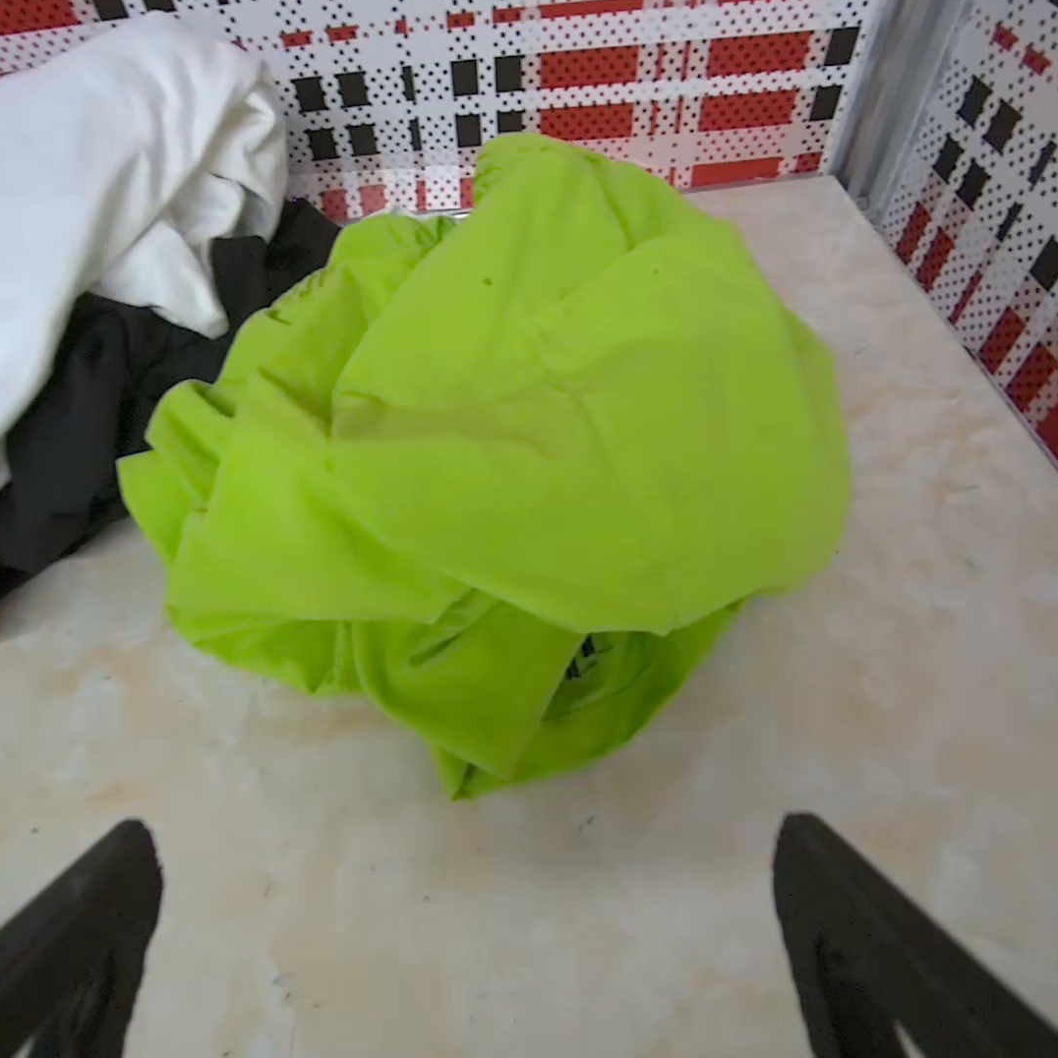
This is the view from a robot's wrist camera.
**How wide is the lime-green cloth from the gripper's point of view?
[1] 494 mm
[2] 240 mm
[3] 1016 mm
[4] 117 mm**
2

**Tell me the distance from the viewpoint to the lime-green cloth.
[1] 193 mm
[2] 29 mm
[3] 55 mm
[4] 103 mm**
1

